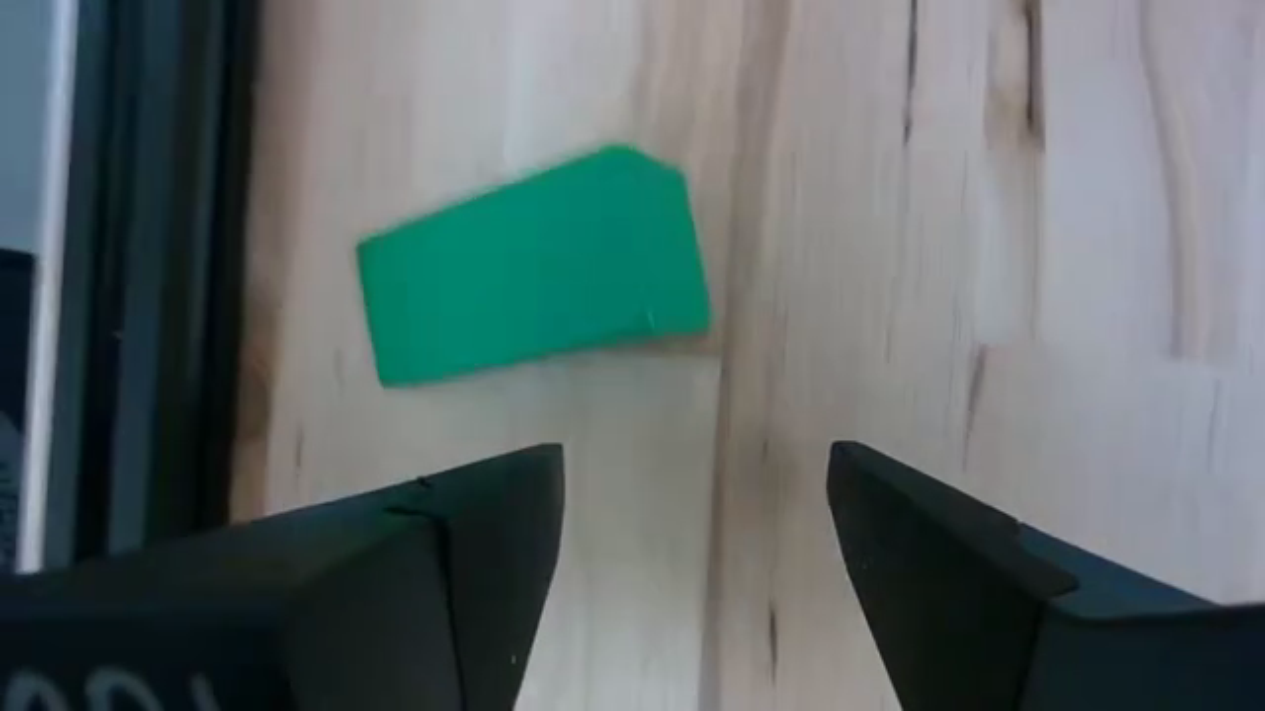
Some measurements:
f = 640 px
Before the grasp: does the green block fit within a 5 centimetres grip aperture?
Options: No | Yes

Yes

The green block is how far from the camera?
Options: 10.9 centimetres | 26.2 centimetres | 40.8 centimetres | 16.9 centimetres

10.9 centimetres

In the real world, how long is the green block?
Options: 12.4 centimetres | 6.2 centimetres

6.2 centimetres

